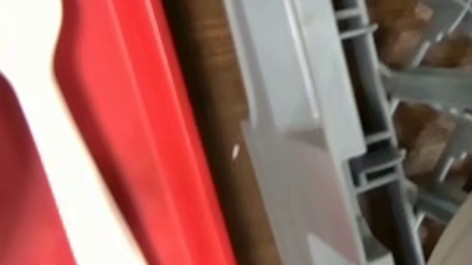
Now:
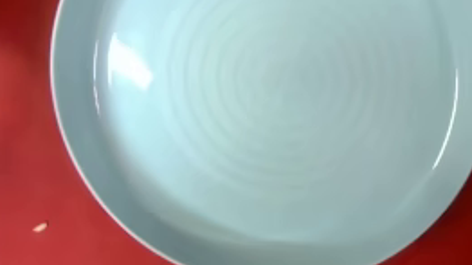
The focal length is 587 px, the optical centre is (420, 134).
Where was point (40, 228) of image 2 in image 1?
out of view
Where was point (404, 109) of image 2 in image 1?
out of view
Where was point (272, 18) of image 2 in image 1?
out of view
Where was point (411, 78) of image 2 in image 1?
out of view
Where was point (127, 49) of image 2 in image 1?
out of view
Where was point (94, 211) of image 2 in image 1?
out of view
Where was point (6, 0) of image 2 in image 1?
out of view
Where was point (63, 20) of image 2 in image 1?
out of view
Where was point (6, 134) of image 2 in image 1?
out of view
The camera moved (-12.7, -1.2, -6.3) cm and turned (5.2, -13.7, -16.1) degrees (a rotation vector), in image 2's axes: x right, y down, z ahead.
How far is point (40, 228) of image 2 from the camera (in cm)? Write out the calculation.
In image 1: out of view, so can't triangulate
Depth by eye ≈ 26.0 cm
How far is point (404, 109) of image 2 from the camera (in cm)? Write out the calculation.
In image 1: out of view, so can't triangulate
Depth by eye ≈ 27.9 cm
